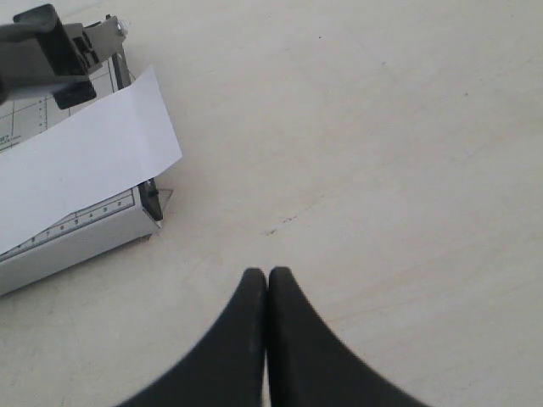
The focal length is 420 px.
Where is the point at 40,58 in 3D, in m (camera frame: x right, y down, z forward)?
(-0.105, -0.056, 0.196)

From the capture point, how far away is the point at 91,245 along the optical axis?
0.29 metres

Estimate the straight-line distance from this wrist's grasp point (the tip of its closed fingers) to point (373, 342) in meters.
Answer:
0.14

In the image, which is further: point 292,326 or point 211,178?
point 211,178

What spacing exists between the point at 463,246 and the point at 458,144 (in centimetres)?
7.7

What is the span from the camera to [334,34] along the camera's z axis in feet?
1.27

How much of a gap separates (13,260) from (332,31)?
31.6 centimetres

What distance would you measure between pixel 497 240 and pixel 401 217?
55 millimetres

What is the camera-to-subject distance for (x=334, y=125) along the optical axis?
325 mm

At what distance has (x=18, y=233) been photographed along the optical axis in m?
0.28

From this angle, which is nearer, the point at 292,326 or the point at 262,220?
the point at 292,326

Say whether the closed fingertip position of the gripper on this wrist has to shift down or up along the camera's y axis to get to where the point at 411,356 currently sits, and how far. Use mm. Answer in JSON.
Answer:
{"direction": "down", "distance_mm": 59}

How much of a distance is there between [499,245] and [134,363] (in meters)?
0.23

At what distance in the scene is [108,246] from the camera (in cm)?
29.3

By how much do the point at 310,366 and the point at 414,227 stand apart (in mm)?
211

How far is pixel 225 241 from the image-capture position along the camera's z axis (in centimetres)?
28.9

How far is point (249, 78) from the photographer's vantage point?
379 mm

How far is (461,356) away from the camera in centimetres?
21.9

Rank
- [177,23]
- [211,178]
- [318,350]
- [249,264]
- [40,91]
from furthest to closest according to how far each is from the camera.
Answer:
[177,23] → [211,178] → [249,264] → [40,91] → [318,350]

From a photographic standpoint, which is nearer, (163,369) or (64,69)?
(64,69)

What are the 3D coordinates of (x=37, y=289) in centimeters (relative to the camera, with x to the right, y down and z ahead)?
(-16.2, 7.7, 29.9)

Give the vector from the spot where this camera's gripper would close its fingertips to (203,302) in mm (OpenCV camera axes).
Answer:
(-41, 43, 146)

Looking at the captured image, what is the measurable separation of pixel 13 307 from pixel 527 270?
0.33m

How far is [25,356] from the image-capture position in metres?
0.27

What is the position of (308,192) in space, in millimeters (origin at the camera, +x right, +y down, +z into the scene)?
(29, 9, 296)

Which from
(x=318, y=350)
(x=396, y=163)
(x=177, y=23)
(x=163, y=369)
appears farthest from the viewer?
(x=177, y=23)

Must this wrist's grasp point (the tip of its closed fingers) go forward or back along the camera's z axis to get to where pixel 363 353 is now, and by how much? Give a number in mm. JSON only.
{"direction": "forward", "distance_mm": 109}
